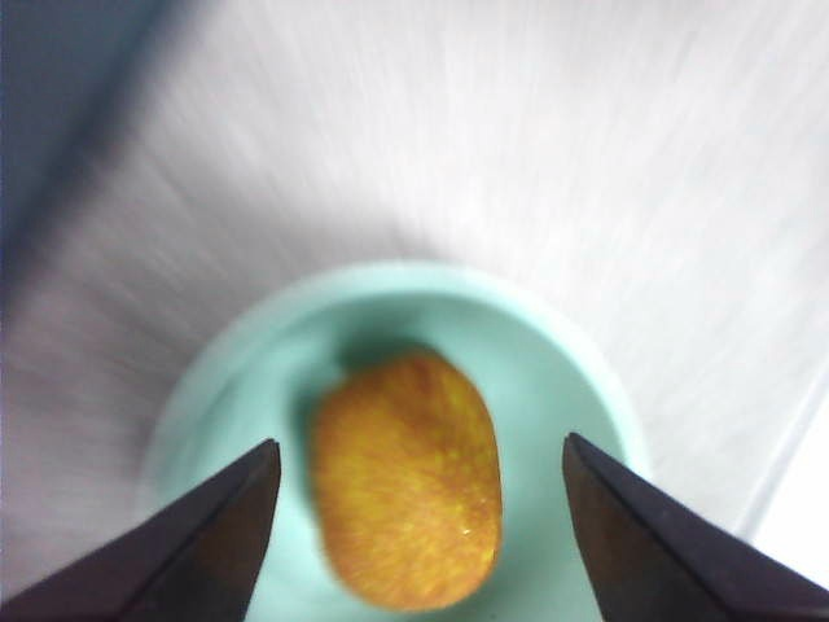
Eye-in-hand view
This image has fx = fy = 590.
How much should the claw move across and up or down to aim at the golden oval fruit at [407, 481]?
5 mm left; 24 mm down
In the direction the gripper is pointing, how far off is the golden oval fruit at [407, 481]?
22 mm
